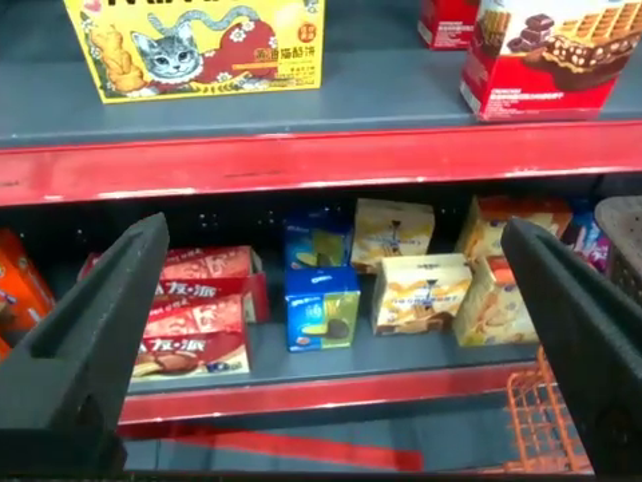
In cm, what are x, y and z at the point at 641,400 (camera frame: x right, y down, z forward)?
(5.4, 2.7, 7.4)

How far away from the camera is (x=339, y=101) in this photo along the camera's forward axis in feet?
1.11

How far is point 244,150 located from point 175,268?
347 mm

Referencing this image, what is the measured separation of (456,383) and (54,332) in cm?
70.2

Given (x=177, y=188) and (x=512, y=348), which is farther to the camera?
(x=512, y=348)

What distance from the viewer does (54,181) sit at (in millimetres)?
326

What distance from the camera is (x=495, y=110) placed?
0.32m

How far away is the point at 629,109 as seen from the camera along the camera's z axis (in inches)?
13.63

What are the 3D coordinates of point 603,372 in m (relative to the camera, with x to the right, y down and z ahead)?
(0.054, 0.025, 0.084)

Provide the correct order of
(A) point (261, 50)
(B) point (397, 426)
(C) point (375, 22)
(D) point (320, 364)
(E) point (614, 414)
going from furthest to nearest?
(B) point (397, 426) > (D) point (320, 364) > (C) point (375, 22) > (A) point (261, 50) > (E) point (614, 414)

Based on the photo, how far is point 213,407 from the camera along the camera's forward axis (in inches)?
26.20

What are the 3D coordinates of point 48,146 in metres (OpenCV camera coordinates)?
(-0.201, -0.070, 0.310)

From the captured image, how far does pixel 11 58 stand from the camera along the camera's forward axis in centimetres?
38.6

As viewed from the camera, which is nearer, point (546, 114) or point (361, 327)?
point (546, 114)

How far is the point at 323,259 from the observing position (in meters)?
0.72

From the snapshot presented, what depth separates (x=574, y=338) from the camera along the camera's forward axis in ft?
0.31

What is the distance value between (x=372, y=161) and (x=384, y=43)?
0.14m

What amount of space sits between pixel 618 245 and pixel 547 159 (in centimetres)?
8.3

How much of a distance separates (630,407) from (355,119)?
272 millimetres

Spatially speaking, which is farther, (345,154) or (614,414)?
(345,154)

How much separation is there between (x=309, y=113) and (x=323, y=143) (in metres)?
0.03

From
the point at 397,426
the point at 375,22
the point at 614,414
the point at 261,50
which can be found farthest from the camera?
the point at 397,426

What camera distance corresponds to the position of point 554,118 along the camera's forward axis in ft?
1.09
